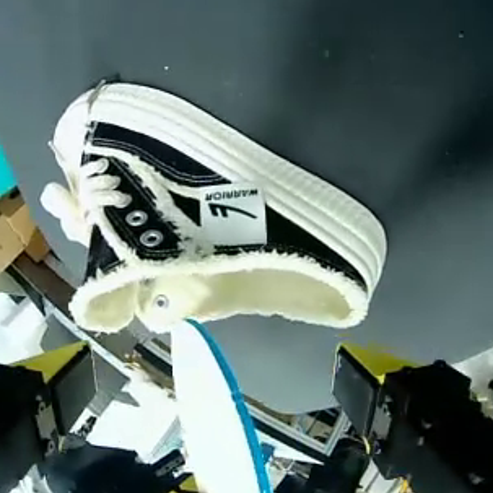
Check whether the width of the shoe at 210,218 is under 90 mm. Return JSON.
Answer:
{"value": false}
